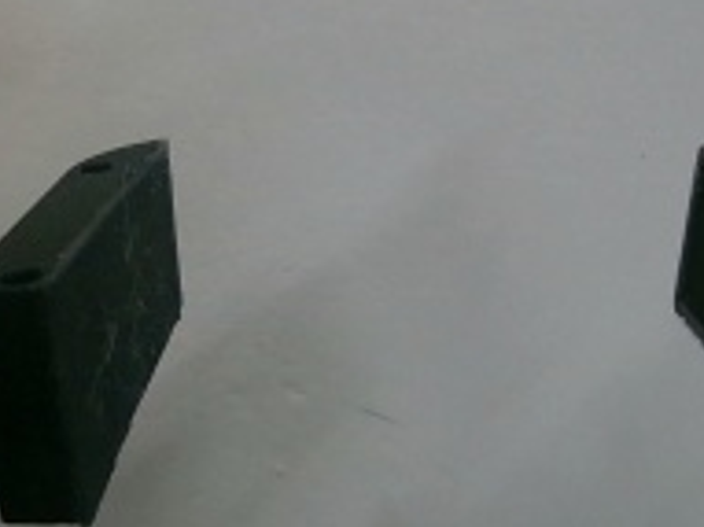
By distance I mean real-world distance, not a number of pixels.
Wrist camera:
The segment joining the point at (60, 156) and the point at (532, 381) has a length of 95 millimetres.
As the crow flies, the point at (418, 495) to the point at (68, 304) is 76 millimetres.
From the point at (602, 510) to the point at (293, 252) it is 71 millimetres.
